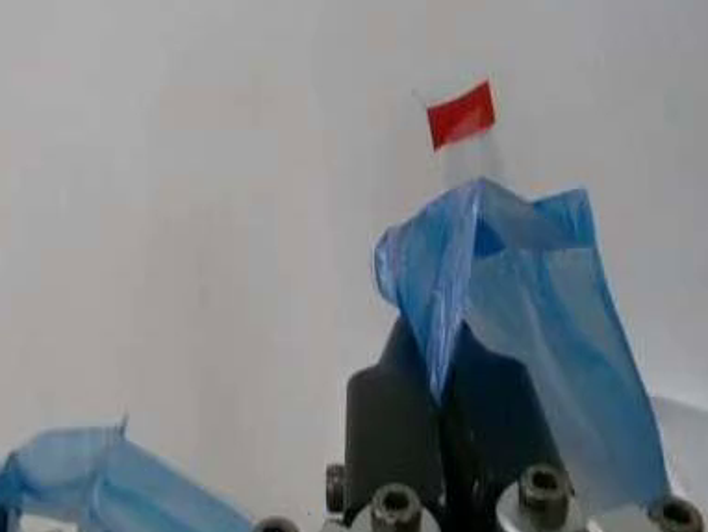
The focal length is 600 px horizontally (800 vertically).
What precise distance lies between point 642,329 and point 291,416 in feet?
0.99

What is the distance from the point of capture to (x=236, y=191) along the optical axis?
56.6 centimetres

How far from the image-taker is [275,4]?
53.3cm

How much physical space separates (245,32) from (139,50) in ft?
0.43

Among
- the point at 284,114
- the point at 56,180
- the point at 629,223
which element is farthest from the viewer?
the point at 56,180

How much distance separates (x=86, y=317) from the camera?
67.7cm

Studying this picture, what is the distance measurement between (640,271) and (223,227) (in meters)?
0.36

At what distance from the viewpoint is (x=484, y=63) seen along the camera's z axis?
1.481 ft

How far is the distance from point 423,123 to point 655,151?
16.6 cm

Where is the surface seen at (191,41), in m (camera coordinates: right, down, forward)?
(-0.151, -0.155, 0.578)

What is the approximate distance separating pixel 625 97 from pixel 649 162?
0.04 m

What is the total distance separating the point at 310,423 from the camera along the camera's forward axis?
1.778 ft

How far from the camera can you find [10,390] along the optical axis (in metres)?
0.76

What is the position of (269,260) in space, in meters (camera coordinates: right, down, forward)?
(-0.077, -0.003, 0.552)

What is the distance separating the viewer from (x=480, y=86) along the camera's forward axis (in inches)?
17.85

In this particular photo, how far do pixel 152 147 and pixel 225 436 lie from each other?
228 mm

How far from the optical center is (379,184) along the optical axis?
496 mm

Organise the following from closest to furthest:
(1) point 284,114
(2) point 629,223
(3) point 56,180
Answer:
1. (2) point 629,223
2. (1) point 284,114
3. (3) point 56,180

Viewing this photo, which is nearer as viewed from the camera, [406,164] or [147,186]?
[406,164]

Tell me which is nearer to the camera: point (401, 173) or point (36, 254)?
point (401, 173)

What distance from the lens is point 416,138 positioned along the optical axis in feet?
1.57

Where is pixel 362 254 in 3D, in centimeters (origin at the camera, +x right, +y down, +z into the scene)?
(0.7, -0.6, 50.9)

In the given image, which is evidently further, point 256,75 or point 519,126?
point 256,75
